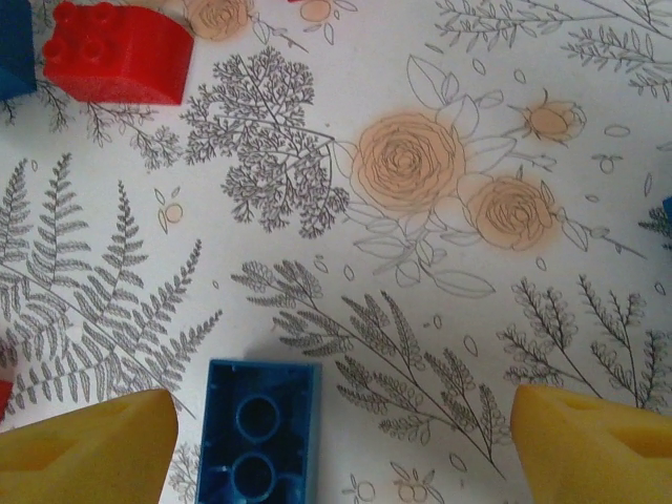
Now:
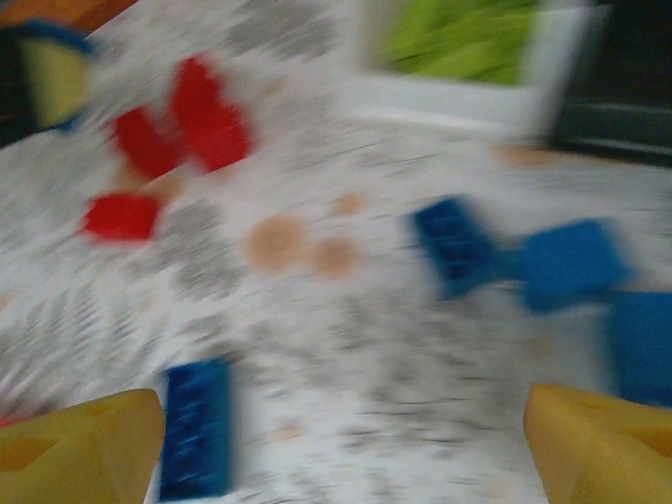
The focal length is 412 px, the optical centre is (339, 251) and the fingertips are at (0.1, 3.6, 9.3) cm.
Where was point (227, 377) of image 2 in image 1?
[313, 380]
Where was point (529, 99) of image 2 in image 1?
out of view
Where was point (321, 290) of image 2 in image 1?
[488, 263]
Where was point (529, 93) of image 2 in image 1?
out of view
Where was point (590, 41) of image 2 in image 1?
out of view
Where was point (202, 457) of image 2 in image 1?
out of view
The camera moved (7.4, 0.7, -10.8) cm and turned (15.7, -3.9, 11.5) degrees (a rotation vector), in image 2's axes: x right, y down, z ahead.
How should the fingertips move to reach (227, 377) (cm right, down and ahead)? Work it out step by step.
Same point in image 1: (313, 380)
Lens distortion: small
Corrected for the turn = (313, 380) rotated by (-15.7, 3.9, -11.5) degrees = (382, 519)
Disparity in x = 382 - 227 = 155 px
Pixels from centre = 382 - 339 = 43 px
Depth = (focal length · move right - pixels from centre · move ahead) / disparity = (412 · 7.4 - 43 · (-10.8)) / 155 = (3048.8 - (-464.4)) / 155 = 3513.2 / 155 = 22.7 cm
Right of the camera = (x - centre x) · depth / focal length = (227 - 339) · 22.7 / 412 = -6.2 cm
Down from the camera = (y - centre y) · depth / focal length = (377 - 251) · 22.7 / 412 = 6.9 cm
Offset = (right, down, depth) - fingertips = (-6.2, 6.9, 22.7) - (0.1, 3.6, 9.3) = (-6.3, 3.3, 13.4) cm
Would the fingertips close on that exact spot? no
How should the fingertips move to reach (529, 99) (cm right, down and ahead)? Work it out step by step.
Same point in image 1: out of view, so can't triangulate
Estimated depth ≈ 20.9 cm
Right of the camera ≈ 9.8 cm
Down from the camera ≈ -7.8 cm
Offset = (right, down, depth) - fingertips = (9.8, -7.8, 20.9) - (0.1, 3.6, 9.3) = (9.7, -11.4, 11.6) cm
Would the fingertips close on that exact spot? no
